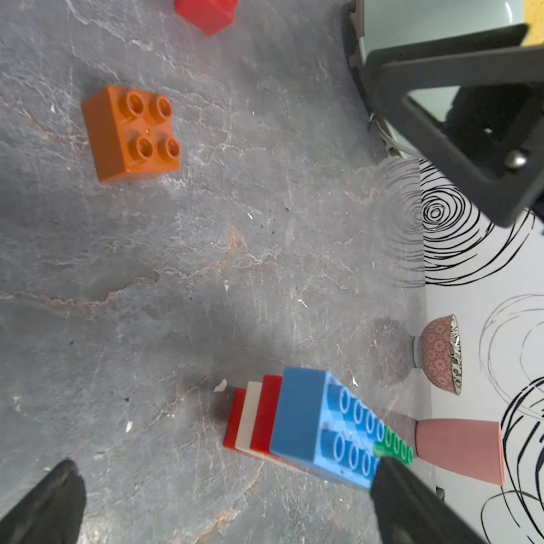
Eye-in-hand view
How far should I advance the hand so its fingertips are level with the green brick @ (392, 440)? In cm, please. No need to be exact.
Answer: Around 7 cm
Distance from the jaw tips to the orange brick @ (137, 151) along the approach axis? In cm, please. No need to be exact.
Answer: Around 9 cm
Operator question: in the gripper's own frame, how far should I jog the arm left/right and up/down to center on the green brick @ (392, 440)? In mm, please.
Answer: Right: 87 mm, down: 75 mm
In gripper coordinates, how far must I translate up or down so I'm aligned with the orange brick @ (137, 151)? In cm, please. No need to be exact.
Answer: Up: 6 cm
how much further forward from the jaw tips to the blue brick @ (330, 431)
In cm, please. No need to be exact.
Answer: Around 3 cm
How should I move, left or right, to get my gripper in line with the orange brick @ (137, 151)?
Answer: Left
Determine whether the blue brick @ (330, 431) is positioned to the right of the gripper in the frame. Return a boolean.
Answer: True
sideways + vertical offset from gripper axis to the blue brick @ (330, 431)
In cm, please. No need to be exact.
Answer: Right: 4 cm, down: 3 cm
